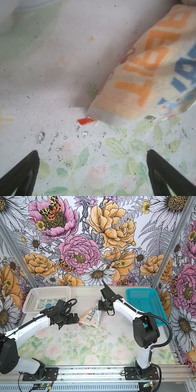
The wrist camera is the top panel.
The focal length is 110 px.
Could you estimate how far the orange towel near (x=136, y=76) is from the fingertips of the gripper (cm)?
10.3
